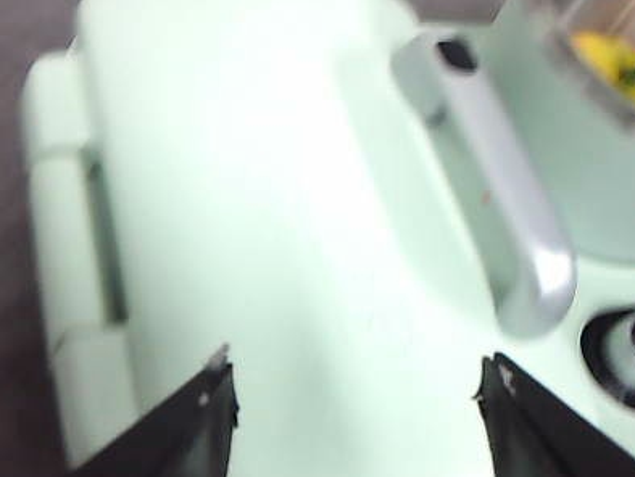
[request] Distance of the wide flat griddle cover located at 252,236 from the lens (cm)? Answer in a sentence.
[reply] The wide flat griddle cover located at 252,236 appears at a camera distance of 27.7 centimetres.
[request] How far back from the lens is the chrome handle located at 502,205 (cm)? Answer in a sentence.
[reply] The chrome handle located at 502,205 lies at roughly 27.7 centimetres from the camera.
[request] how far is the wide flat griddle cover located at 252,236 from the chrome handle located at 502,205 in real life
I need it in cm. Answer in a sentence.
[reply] The estimated distance from the wide flat griddle cover located at 252,236 to the chrome handle located at 502,205 is 9.6 centimetres.
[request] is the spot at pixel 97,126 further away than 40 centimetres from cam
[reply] no
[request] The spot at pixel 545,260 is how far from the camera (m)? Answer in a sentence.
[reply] The spot at pixel 545,260 has a depth from the camera of 0.266 metres.
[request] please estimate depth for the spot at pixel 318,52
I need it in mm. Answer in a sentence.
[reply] The spot at pixel 318,52 appears at a camera distance of 335 millimetres.
